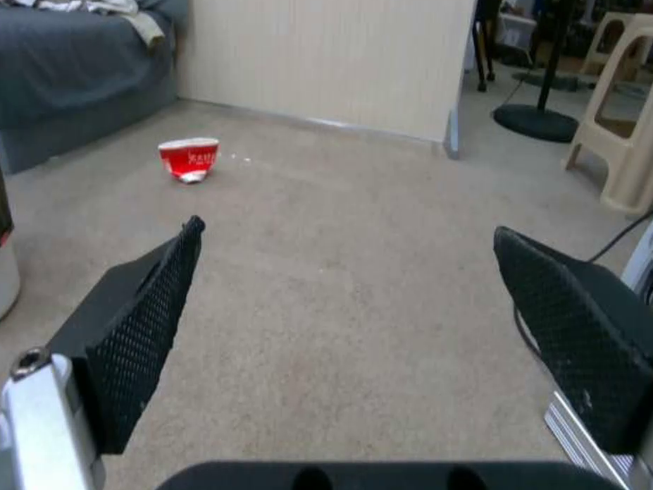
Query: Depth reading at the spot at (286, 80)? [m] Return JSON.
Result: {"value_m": 1.395}
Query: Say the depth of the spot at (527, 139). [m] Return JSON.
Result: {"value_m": 1.492}
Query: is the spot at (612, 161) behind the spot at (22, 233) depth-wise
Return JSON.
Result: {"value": true}
